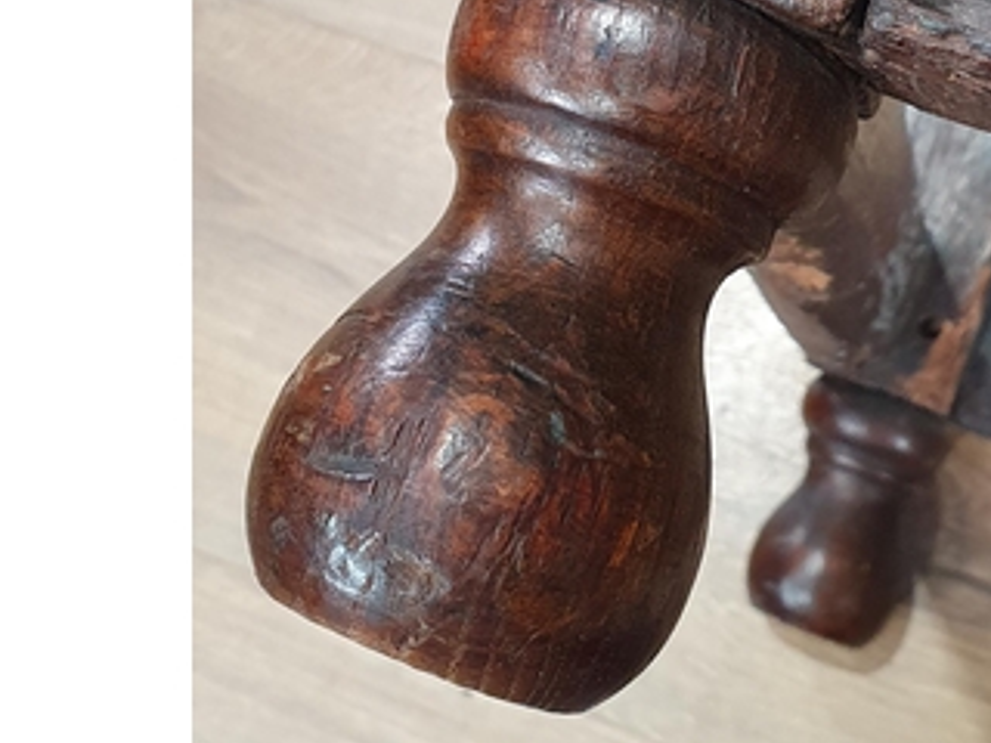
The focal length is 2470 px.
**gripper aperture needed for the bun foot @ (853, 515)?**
approximately 4.7 centimeters

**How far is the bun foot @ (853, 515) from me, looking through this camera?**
approximately 79.4 centimeters

